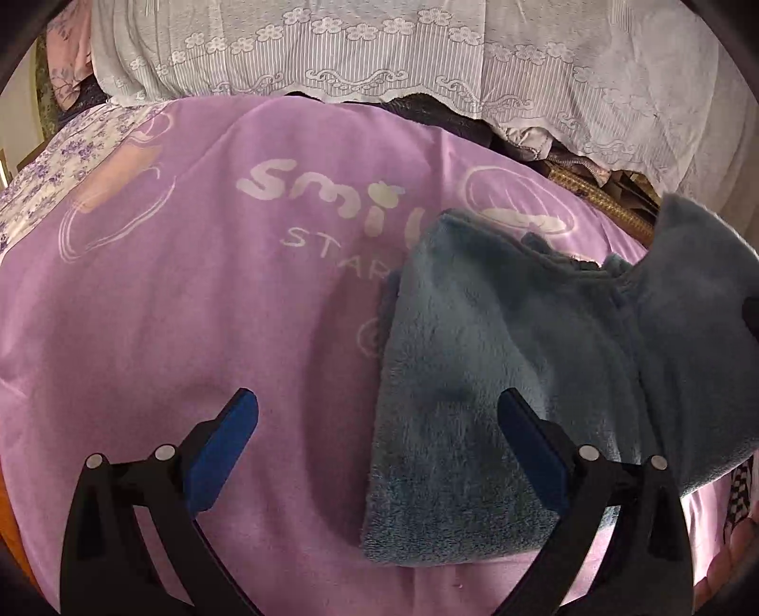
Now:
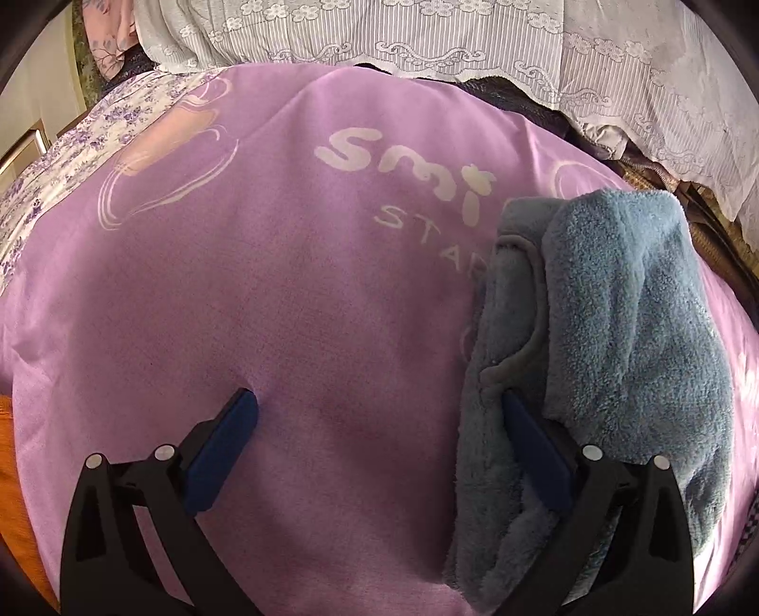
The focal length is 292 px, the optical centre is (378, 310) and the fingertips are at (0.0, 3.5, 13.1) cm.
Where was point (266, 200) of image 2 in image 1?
[197, 231]
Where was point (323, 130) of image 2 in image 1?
[246, 163]
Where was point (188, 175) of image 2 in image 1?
[134, 212]
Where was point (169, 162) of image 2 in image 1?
[117, 200]
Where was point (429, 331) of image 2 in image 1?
[328, 330]
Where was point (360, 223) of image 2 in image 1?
[271, 246]
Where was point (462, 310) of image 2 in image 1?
[362, 310]
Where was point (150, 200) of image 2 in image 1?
[103, 237]
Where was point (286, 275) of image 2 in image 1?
[213, 296]
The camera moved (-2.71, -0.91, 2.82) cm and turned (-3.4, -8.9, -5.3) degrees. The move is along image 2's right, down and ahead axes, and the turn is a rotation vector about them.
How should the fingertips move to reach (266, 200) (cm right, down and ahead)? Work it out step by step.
Match in image 1: (197, 231)
Lens distortion: too large to triangulate
Depth: about 16.7 cm
Right of the camera: about -7.1 cm
Down from the camera: about -7.0 cm
From the fingertips = (right, down, depth) - fingertips = (-7.1, -7.0, 16.7) - (0.0, 3.5, 13.1) = (-7.1, -10.5, 3.6) cm
Is that point where the fingertips would close? no
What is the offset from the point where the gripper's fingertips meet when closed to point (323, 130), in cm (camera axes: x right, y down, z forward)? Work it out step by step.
Match in image 1: (246, 163)
Lens distortion: too large to triangulate
Depth: about 21.6 cm
Right of the camera: about -4.8 cm
Down from the camera: about -15.7 cm
From the fingertips = (right, down, depth) - fingertips = (-4.8, -15.7, 21.6) - (0.0, 3.5, 13.1) = (-4.8, -19.2, 8.5) cm
Is that point where the fingertips would close? no
